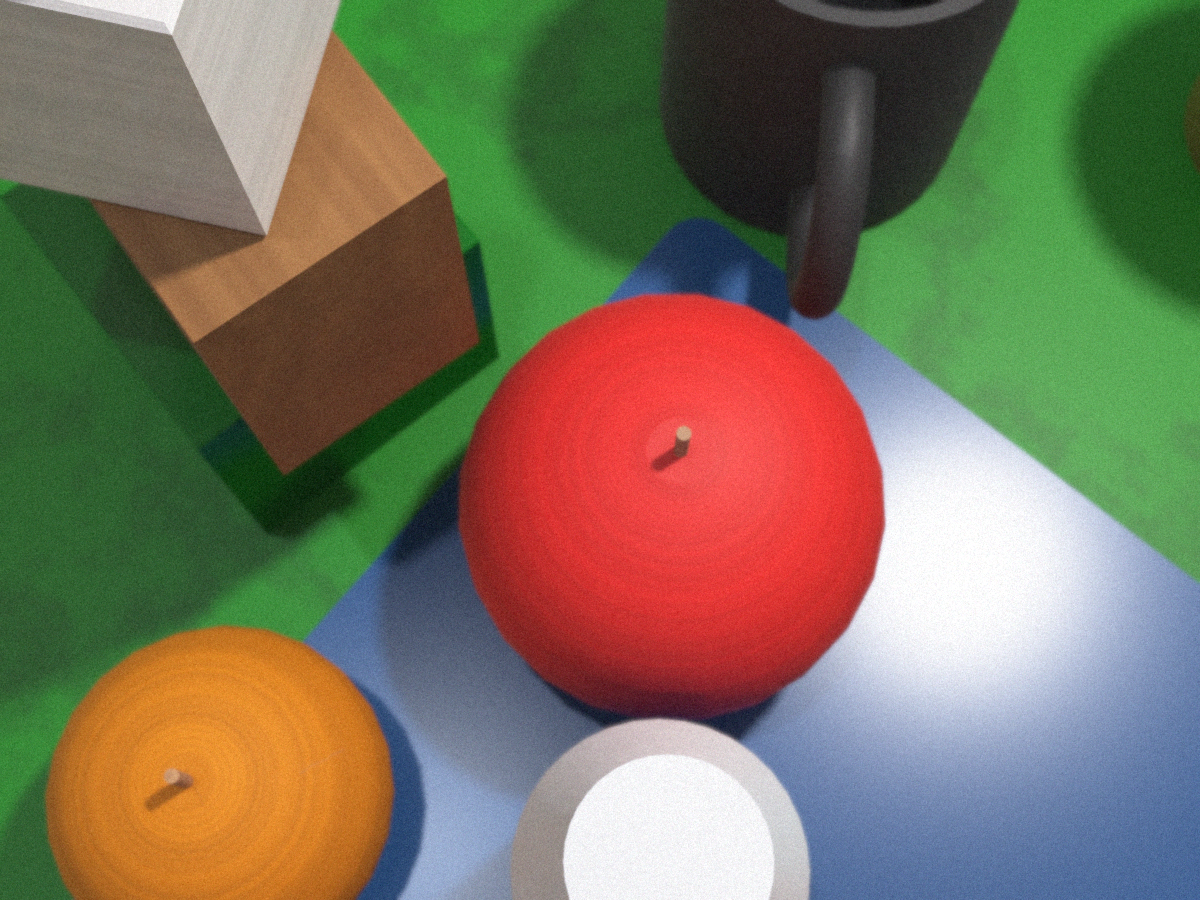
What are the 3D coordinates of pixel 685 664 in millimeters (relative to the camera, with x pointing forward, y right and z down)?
(285, 15, 38)

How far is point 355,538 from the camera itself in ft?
1.160

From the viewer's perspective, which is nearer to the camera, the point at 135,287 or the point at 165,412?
the point at 135,287

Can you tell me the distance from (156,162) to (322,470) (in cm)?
13.9

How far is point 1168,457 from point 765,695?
0.393ft

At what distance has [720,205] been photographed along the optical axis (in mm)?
374

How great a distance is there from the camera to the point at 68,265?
30.2 cm

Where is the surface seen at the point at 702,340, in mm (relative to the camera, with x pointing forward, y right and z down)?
(291, 18, -20)

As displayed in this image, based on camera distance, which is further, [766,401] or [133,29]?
[766,401]

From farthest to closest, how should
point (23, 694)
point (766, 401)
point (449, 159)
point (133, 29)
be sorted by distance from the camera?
point (449, 159)
point (23, 694)
point (766, 401)
point (133, 29)

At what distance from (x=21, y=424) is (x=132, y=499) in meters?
0.031

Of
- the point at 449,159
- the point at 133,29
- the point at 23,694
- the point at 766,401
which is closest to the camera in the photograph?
the point at 133,29

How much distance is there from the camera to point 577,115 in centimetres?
38.3

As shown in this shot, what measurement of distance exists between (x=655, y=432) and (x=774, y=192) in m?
0.096

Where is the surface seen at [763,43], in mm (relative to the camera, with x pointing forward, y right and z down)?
(302, 31, -76)

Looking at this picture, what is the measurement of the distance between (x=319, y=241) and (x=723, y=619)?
99mm

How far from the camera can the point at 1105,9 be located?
1.285ft

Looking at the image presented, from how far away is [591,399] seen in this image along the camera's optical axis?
286 millimetres

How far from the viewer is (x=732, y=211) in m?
0.373

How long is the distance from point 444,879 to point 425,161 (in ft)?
0.538

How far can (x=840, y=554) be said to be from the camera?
0.288m

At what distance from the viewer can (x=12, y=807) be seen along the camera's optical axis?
337 mm
